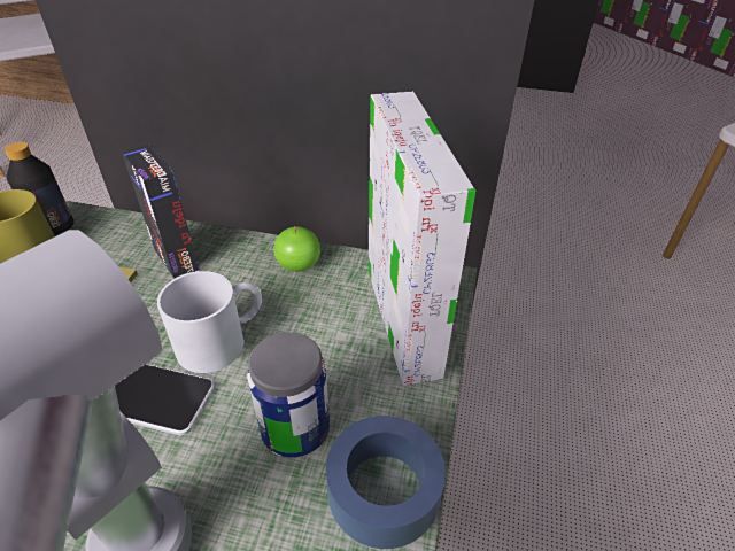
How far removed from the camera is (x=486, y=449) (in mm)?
1269

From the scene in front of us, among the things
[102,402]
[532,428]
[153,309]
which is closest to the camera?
[102,402]

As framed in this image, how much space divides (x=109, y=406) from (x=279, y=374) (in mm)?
239

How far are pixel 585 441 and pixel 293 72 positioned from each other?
1063 millimetres

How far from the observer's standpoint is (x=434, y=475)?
513 millimetres

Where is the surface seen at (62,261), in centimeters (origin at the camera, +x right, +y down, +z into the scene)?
(-11.7, -0.6, 20.5)

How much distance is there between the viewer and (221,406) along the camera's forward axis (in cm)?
62.4

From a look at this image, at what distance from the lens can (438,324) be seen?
1.913 feet

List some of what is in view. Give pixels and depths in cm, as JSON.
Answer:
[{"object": "box", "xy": [162, 209], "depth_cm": 70.6}, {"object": "mug", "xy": [208, 334], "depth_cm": 61.8}, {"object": "jar", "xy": [289, 394], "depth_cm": 50.0}]

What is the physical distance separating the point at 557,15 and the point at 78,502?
9.197 ft

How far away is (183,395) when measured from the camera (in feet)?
2.052

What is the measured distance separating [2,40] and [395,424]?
7.238 feet

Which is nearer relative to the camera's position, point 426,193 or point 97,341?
point 97,341

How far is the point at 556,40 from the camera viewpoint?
261.3 centimetres

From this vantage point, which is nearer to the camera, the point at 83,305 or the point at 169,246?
the point at 83,305

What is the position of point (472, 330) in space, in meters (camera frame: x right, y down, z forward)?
(0.304, 0.158, 1.548)

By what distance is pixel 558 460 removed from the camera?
124.9 cm

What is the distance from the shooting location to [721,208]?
2.010m
